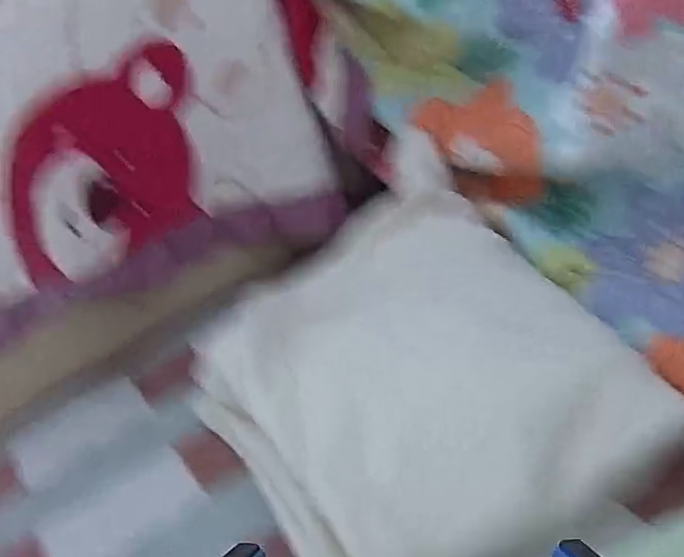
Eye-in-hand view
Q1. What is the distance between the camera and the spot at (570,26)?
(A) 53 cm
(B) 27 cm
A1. A

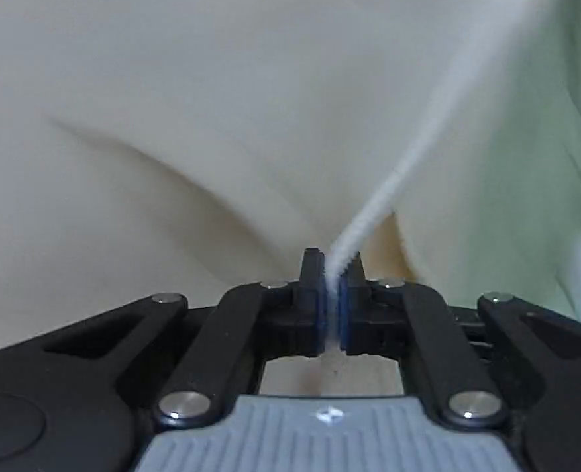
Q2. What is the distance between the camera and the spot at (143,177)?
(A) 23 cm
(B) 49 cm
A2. A

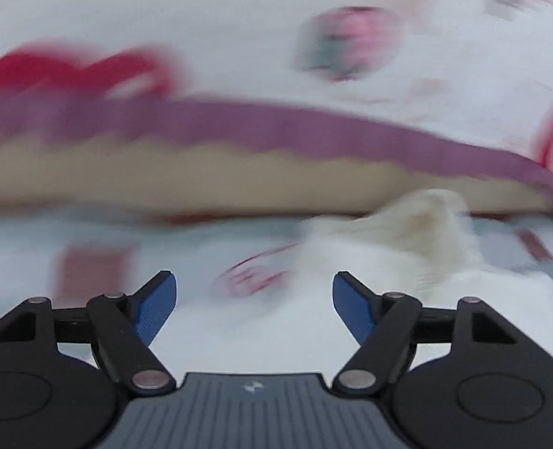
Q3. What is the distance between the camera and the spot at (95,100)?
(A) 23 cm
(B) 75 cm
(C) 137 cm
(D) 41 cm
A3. A

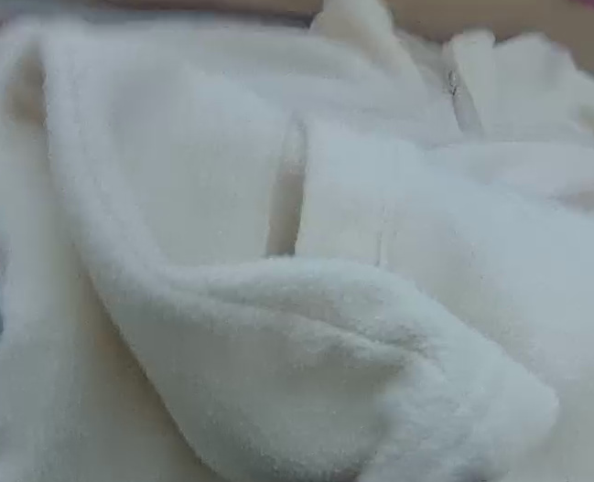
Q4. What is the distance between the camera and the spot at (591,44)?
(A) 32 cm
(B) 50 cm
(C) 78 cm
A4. B

